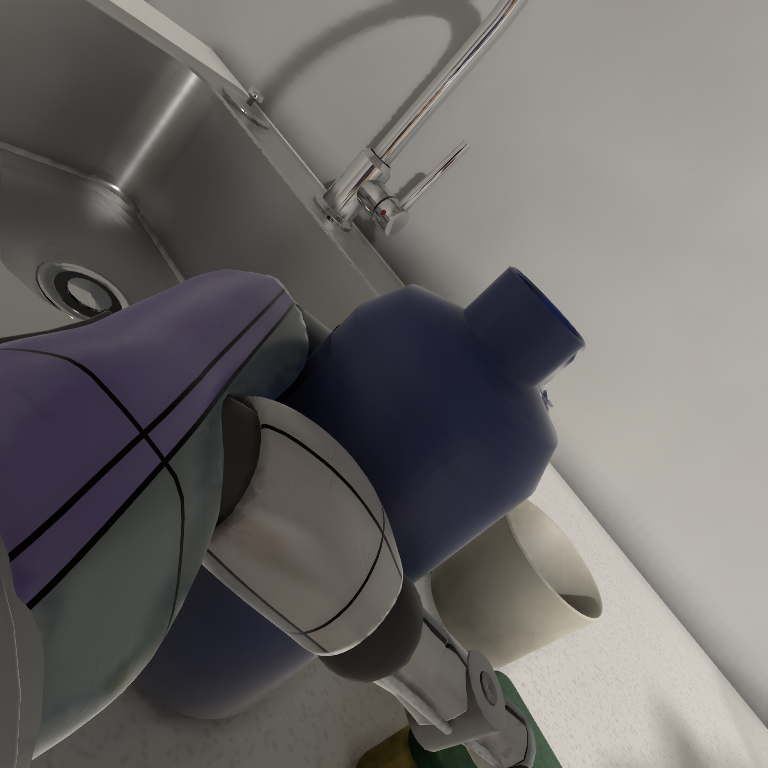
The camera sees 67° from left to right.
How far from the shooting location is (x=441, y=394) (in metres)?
0.111

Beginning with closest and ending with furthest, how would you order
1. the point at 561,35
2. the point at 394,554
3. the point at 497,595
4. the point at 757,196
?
the point at 394,554
the point at 497,595
the point at 757,196
the point at 561,35

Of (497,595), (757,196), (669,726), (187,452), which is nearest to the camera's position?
(187,452)

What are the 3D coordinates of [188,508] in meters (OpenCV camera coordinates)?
(-0.024, 0.015, 0.072)

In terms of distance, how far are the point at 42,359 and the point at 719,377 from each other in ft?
1.917

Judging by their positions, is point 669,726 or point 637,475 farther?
point 637,475

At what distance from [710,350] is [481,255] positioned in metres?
0.249

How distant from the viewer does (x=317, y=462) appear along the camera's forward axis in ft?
0.304

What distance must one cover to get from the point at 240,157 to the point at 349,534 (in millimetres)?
639

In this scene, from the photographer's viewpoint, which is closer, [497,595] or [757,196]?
[497,595]

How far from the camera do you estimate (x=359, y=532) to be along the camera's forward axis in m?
0.096

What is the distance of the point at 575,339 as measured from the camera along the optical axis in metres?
0.120

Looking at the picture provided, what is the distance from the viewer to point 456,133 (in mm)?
659

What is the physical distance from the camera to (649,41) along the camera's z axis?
0.566 meters

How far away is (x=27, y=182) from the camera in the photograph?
1.918 ft

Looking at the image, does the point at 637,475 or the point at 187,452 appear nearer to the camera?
the point at 187,452

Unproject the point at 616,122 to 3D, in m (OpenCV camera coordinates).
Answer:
(0.234, -0.263, 0.579)

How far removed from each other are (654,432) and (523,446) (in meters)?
0.503

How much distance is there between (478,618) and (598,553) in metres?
0.298

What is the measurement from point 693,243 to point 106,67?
2.038 ft

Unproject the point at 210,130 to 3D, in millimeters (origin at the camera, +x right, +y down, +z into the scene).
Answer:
(-201, -294, 669)

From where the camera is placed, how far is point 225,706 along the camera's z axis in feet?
0.495

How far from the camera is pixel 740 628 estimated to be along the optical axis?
0.525 m
